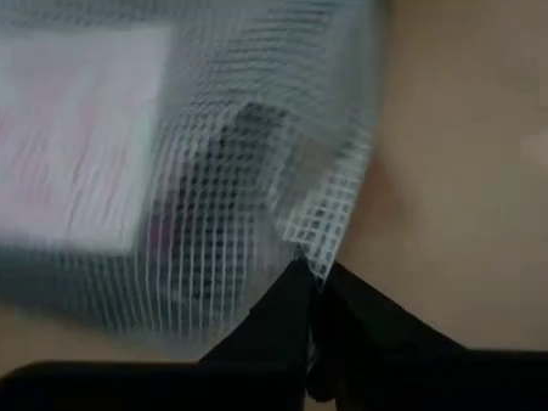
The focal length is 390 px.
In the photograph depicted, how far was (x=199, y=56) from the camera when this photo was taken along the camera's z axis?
6.15 inches

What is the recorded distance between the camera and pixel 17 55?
0.598 ft

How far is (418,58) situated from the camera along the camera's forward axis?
0.151m

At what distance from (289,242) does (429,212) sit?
5.1 cm

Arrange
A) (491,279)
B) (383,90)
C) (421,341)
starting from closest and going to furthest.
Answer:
(421,341) < (491,279) < (383,90)

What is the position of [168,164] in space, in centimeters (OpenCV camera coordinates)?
(-3.9, -1.5, 14.4)

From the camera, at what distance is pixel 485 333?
11.5cm

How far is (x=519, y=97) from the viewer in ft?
0.454

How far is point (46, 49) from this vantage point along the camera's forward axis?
0.590 ft

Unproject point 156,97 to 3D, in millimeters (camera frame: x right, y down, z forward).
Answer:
(-48, -43, 158)

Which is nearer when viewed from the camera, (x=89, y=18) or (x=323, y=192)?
(x=323, y=192)

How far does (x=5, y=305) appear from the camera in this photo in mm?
152

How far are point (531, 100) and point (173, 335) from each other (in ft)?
0.485

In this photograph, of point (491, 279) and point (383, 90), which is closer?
point (491, 279)

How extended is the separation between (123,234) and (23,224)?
0.047 meters

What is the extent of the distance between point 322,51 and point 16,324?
0.153 meters

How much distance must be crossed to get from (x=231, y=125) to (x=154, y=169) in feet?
0.114

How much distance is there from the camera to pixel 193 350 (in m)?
0.130

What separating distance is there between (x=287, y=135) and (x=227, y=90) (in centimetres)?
3.2

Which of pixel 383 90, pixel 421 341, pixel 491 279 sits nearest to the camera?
pixel 421 341

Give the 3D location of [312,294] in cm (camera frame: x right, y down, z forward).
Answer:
(0.9, 2.0, 8.7)

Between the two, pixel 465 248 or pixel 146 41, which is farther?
pixel 146 41

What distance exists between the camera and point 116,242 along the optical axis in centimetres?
14.2
